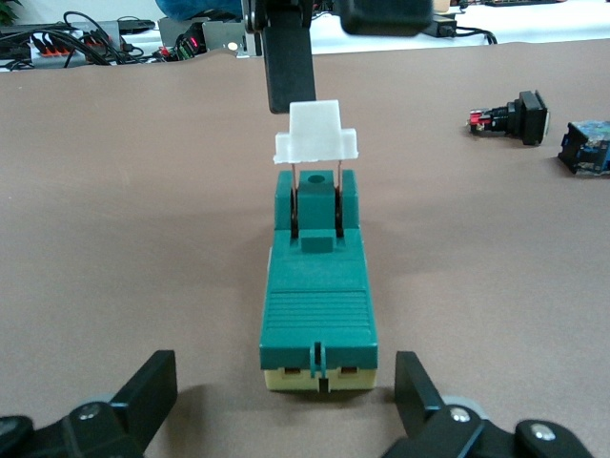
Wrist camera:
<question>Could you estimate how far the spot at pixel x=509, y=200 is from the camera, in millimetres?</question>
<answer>roughly 257 mm</answer>
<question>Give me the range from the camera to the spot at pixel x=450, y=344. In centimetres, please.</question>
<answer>roughly 16.4 cm</answer>
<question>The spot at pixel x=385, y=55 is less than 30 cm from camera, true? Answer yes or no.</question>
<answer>no</answer>
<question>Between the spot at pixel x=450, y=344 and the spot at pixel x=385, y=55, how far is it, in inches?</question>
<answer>roughly 23.1 in</answer>
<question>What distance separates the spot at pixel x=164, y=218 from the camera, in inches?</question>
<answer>roughly 10.1 in</answer>
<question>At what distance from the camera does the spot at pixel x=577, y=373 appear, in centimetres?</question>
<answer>roughly 15.1 cm</answer>
